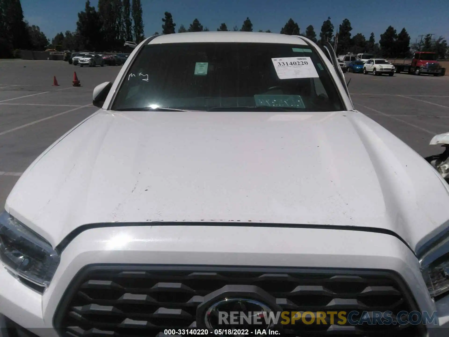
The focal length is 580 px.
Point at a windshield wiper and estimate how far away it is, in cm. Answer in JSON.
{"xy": [255, 108], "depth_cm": 355.7}
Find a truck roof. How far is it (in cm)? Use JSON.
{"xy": [229, 38], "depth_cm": 401.0}
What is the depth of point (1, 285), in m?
2.616
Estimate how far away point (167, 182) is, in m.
2.720
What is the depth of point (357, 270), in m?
2.439
